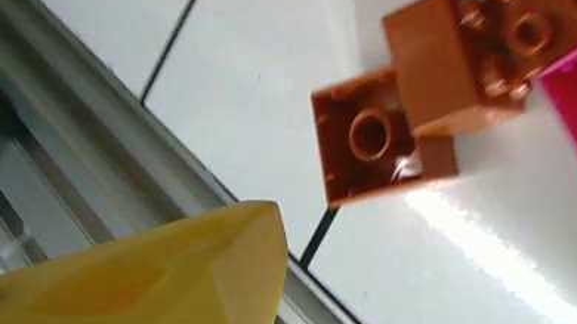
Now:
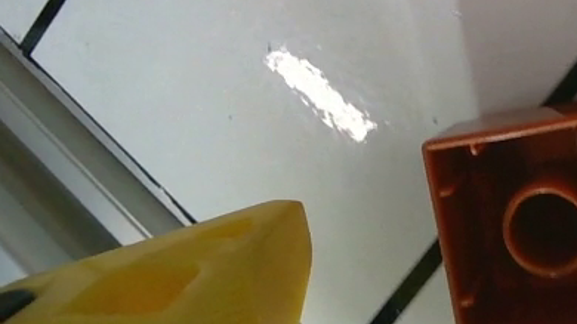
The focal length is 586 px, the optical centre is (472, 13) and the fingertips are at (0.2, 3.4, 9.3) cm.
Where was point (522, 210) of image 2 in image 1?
[358, 126]
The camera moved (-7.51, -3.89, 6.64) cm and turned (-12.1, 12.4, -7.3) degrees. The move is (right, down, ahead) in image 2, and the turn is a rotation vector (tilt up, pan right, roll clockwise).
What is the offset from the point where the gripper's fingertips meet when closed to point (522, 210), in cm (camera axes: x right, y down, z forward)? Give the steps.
Same point in image 1: (358, 126)
Lens distortion: small
Without the rotation = (358, 126) rotated by (12.1, -12.4, 7.3) degrees = (215, -20)
Parallax in x = 215 - 522 = -307 px
Pixels from centre = 215 - 472 = -257 px
Depth = (focal length * move right - pixels from centre * move ahead) / parallax = (586 * (-7.51) - (-257) * 6.64) / (-307) = (-4400.86 - (-1706.48)) / (-307) = -2694.38 / (-307) = 8.8 cm
Right of the camera = (x - centre x) * depth / focal length = (522 - 472) * 8.8 / 586 = 0.8 cm
Down from the camera = (y - centre y) * depth / focal length = (210 - 13) * 8.8 / 586 = 3.0 cm
From the fingertips = (right, down, depth) - fingertips = (0.8, 3.0, 8.8) - (0.2, 3.4, 9.3) = (0.6, -0.4, -0.5) cm
If I closed now, would that point be between the fingertips? yes
